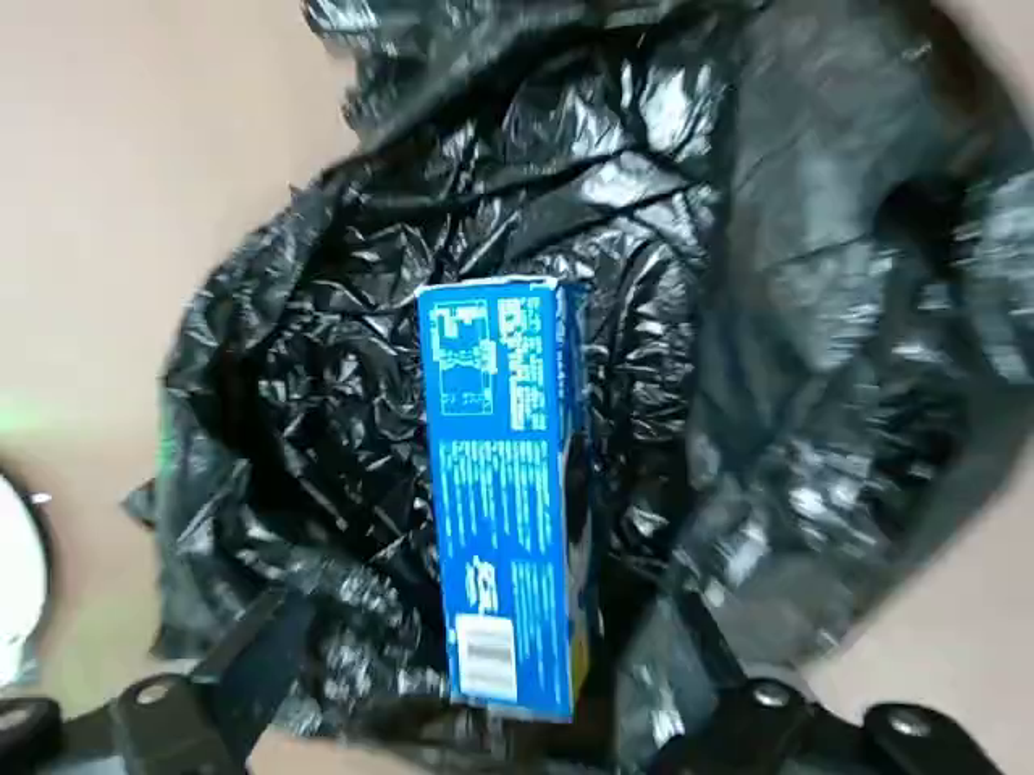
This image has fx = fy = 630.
[request] From end to end, how long is the blue snack packet (millimeters)?
[reply] 182 mm.
[request] Please report the distance between the lens and the blue snack packet. I need it in millimeters.
[reply] 246 mm.
[request] Jaw opening for the blue snack packet (millimeters)?
[reply] 54 mm.
